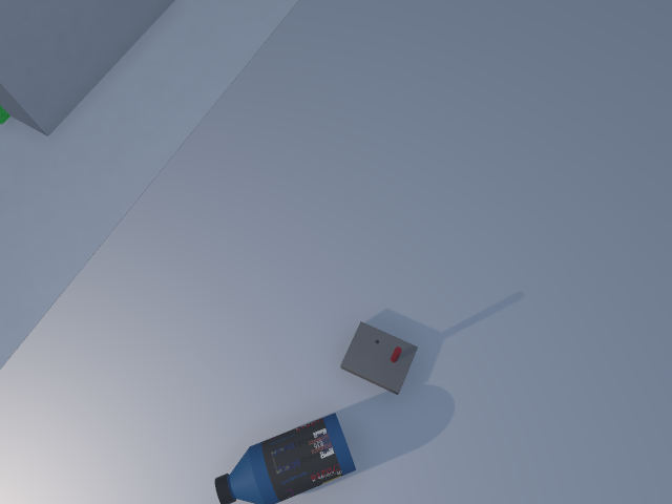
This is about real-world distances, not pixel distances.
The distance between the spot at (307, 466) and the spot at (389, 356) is 159 mm.
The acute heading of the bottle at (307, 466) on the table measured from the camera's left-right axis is 21°.
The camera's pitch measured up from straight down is 23°.
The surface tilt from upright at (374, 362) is 90°.
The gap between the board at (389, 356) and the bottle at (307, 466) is 54 mm.
